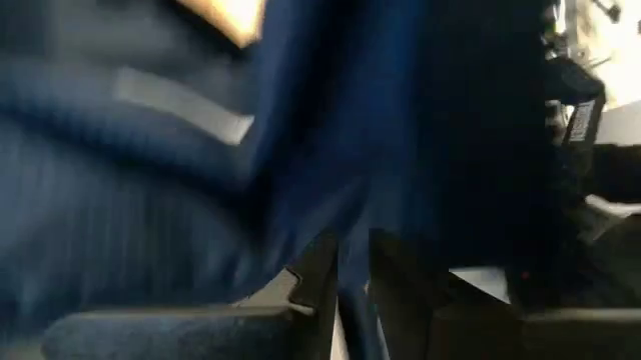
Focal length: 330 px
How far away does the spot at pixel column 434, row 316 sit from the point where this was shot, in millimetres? 57 mm.
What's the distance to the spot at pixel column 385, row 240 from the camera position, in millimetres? 91 mm.
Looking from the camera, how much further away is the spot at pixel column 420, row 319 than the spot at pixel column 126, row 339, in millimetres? 29 mm.
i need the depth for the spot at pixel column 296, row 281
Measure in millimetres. 66 mm.
